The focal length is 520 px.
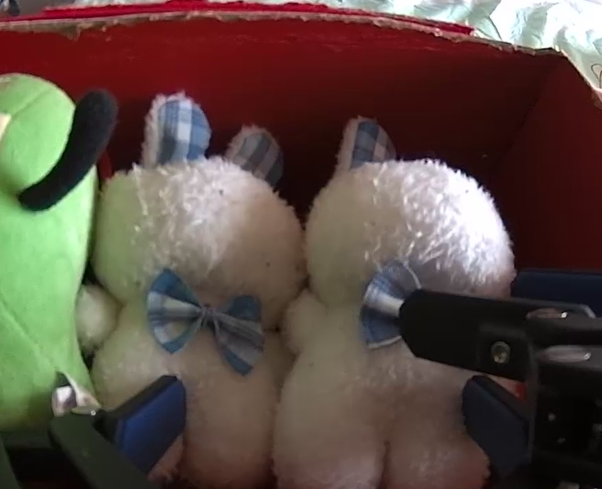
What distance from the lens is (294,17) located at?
19.4 cm

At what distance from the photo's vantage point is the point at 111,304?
0.537ft

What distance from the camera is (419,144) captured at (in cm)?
26.1

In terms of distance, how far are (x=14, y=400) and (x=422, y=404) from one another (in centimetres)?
11.3

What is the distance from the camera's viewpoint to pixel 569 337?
7.9 centimetres

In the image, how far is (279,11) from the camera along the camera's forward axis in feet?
0.634

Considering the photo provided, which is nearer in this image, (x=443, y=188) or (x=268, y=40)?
(x=443, y=188)

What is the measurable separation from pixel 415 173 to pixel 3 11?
499mm

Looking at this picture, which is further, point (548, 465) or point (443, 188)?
point (443, 188)

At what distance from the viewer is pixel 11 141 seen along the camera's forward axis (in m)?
0.132

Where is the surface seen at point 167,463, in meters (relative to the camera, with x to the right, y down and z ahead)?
(-0.041, 0.065, 0.141)

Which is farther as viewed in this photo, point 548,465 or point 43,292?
point 43,292

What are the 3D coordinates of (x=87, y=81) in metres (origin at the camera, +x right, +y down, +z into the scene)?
(-0.093, -0.071, 0.202)

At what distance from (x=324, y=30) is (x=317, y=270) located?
0.103 m

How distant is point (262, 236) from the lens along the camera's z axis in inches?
6.74

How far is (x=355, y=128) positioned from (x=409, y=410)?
13.2 cm

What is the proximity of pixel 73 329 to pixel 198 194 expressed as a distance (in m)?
0.058

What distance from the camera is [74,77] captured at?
0.199m

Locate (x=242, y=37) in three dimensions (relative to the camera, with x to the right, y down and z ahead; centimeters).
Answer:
(-2.5, -8.5, 20.0)

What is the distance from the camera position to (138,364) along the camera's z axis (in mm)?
154

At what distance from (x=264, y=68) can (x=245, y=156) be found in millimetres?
42

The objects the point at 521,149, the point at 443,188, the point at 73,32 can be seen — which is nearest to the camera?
the point at 443,188

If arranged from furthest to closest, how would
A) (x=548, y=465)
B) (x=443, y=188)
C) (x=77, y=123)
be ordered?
(x=443, y=188) → (x=77, y=123) → (x=548, y=465)
